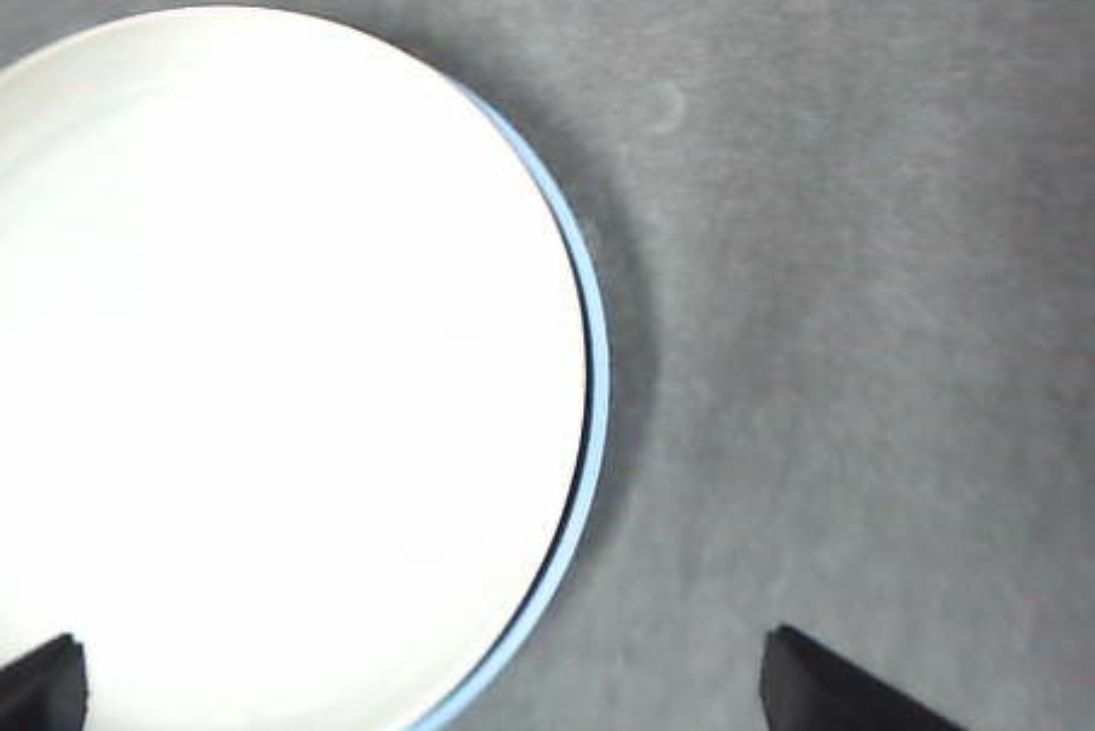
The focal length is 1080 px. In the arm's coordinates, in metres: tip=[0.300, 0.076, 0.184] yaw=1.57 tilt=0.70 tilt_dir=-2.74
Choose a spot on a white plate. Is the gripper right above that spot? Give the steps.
White plate: at (198, 365)
Spot straight below the gripper: (621, 686)
Gap right in the image ≈ -0.113 m
Gap up in the image ≈ 0.086 m
Image right, in the arm's axes = (cos(yaw), sin(yaw)) = (cos(1.57), sin(1.57)) = (0.001, 1.000)
Image up, in the arm's axes = (-sin(yaw), cos(yaw)) = (-1.000, 0.001)
Move = gap right × image right + gap up × image up = -0.113 × (0.001, 1.000) + 0.086 × (-1.000, 0.001) = (-0.086, -0.113) m
New position = tip + move = (0.300, 0.076) + (-0.086, -0.113) = (0.214, -0.037) m
Length of the move = √((-0.086)² + (-0.113)²) = 0.142 m
Lined up (within 0.02 m)? 0.142 ≥ 0.02, so no
